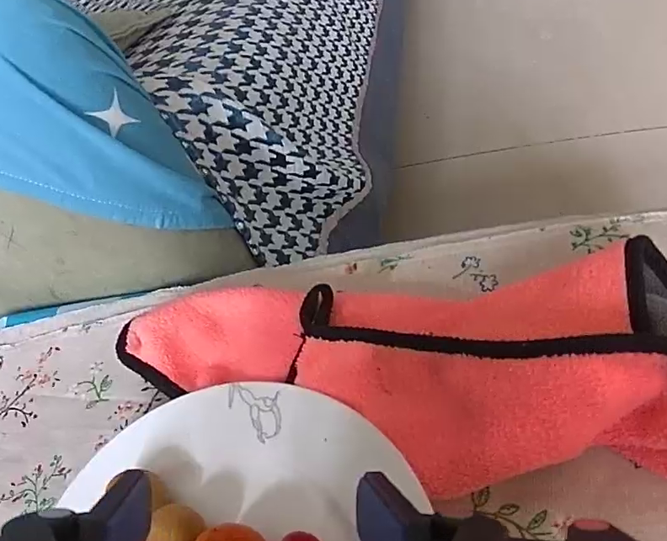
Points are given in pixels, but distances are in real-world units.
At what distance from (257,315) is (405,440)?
4.02 inches

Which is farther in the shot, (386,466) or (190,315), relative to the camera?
(190,315)

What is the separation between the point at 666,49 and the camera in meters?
0.81

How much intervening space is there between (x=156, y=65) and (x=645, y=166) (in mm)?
575

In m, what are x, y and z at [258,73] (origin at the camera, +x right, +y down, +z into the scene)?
(-0.058, -0.161, 0.491)

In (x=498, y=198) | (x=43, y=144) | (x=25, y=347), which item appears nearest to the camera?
(x=43, y=144)

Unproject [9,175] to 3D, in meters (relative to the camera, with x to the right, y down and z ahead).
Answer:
(-0.179, -0.058, 0.317)

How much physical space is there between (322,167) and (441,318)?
267mm

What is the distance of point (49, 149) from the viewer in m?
0.30

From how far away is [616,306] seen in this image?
209 mm

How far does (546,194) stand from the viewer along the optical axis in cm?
72.8

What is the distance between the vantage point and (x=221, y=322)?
0.30 m

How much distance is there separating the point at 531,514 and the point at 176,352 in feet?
0.59

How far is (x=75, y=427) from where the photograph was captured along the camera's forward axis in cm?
33.0

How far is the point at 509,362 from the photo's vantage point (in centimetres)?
19.8

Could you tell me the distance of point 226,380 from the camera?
280 mm

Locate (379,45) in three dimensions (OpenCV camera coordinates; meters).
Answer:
(0.069, -0.310, 0.823)

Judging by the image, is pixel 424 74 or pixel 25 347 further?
pixel 424 74

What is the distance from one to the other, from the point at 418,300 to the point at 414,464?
0.08 m

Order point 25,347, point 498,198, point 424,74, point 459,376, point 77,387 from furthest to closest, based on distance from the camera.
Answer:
point 424,74 > point 498,198 > point 25,347 > point 77,387 > point 459,376

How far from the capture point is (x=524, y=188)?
2.466ft

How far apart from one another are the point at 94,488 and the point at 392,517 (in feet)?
0.70

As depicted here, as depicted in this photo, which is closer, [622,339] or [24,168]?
[622,339]
